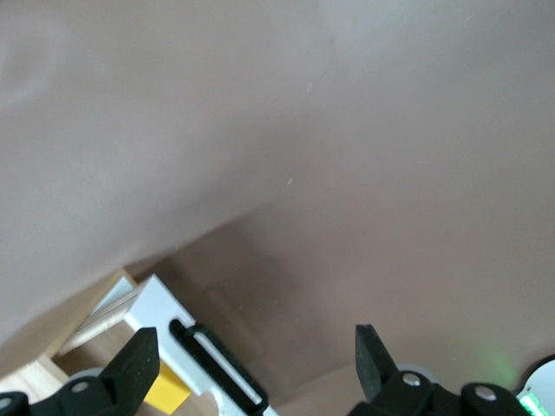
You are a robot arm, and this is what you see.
> How far should the end effector advance along its axis to be level with the yellow block at (168, 392), in inches? Answer in a sentence.
Only counting the approach direction, the yellow block at (168, 392) is forward of the fingertip plane by 10.1 inches.
> State whether the yellow block at (168, 392) appears left or right of the gripper. Answer in a sentence.
The lateral correction needed for the yellow block at (168, 392) is to the left.
